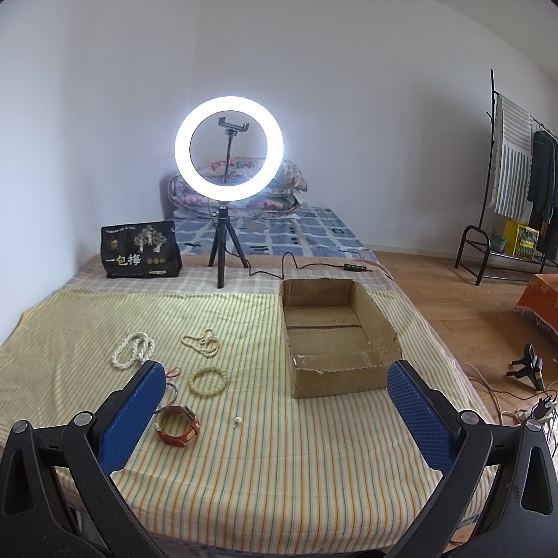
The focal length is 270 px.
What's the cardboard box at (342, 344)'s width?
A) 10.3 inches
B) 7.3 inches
B)

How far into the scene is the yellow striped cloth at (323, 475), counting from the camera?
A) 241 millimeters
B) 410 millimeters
A)

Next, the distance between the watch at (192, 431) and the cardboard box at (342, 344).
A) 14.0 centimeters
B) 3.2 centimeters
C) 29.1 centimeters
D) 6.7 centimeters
C)

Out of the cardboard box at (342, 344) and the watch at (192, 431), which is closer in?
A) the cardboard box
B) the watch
B)

